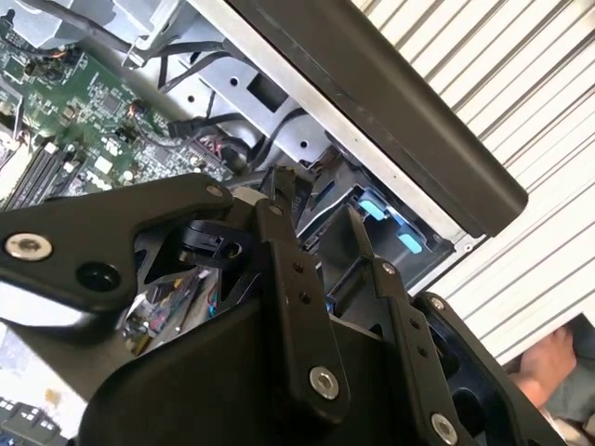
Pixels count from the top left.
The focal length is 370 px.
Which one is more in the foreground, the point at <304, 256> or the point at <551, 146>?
the point at <304, 256>

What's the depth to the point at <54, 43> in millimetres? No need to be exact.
233 millimetres

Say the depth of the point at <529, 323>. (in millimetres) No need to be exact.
435 millimetres

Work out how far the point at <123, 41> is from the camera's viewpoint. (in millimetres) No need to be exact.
196 millimetres

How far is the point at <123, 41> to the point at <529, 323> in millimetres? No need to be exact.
493 millimetres

